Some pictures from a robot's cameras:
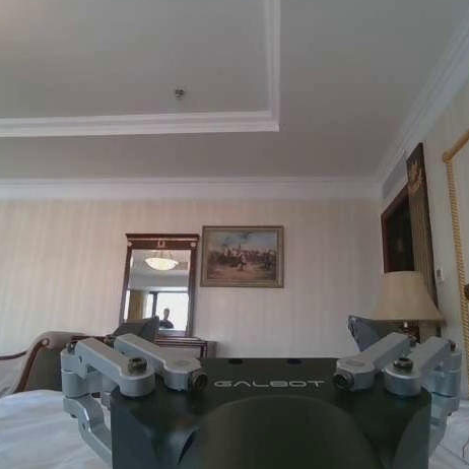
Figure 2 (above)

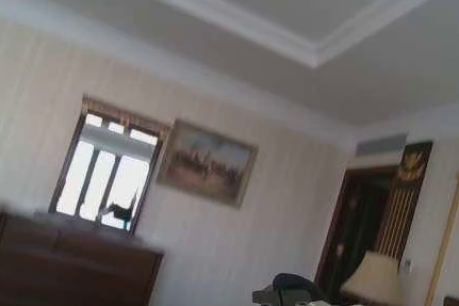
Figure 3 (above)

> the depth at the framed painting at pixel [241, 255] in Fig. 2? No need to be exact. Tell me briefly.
Close to 13 feet.
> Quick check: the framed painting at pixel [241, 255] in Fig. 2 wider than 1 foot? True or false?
true
